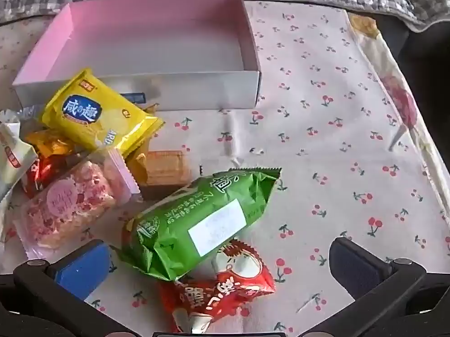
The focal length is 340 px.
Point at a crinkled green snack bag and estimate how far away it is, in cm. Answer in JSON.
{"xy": [185, 228], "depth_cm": 19.7}
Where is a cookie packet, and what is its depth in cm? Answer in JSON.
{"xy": [84, 110], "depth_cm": 25.4}
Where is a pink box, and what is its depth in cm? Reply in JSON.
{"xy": [175, 50], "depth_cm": 40.0}
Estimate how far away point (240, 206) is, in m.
0.21
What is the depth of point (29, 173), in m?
0.25
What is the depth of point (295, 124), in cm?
32.4
